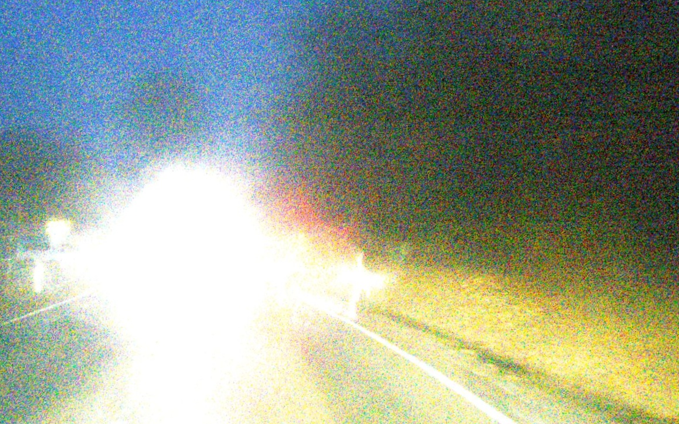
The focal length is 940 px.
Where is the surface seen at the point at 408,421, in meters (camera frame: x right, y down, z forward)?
(0.64, 1.86, 8.71)

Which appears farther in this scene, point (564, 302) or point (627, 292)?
point (564, 302)

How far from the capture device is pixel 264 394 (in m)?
9.97

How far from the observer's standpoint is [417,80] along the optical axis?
33.1 m

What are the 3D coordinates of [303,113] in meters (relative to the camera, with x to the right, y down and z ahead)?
(-1.74, -4.52, 45.63)

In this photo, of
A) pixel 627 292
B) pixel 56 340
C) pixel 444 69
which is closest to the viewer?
pixel 627 292

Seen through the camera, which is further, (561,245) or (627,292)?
(561,245)

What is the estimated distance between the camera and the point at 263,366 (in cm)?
1250

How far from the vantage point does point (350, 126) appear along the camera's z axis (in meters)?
47.0

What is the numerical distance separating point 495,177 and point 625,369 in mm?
18743

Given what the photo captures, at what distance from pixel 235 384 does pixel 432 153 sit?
83.8 feet

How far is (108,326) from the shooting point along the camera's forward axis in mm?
18447

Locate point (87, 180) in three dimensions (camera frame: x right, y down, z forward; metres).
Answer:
(-14.25, -1.70, 53.14)

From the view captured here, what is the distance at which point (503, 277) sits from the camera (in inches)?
824

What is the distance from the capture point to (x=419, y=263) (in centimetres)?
2997

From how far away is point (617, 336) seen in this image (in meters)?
12.3

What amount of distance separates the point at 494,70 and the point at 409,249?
29.0ft

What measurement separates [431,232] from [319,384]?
77.0 feet

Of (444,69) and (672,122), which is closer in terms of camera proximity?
(672,122)

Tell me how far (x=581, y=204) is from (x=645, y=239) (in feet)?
11.6

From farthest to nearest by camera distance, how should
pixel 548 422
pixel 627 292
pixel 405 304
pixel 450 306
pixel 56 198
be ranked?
pixel 56 198 > pixel 405 304 > pixel 450 306 > pixel 627 292 > pixel 548 422

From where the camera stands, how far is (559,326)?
14666 mm

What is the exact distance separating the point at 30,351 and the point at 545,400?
7939mm
